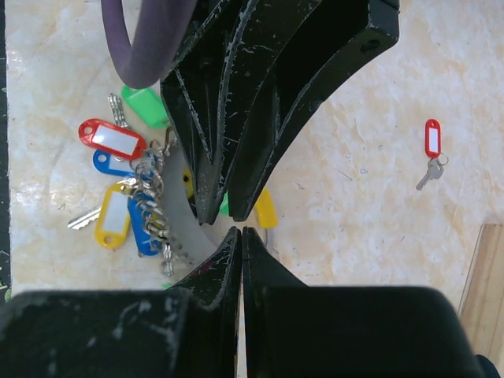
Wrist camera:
Toward the red key @ (98, 134), the yellow-tagged key @ (113, 226) must move in the image in this vertical direction: up.
In image coordinates, the gripper lies on the following side of the red key @ (98, 134): right.
To get the green-tagged key @ (144, 101) to the position of the red key @ (98, 134), move it in camera terms 3.2 centimetres to the left, 2.6 centimetres down and 0.6 centimetres back.
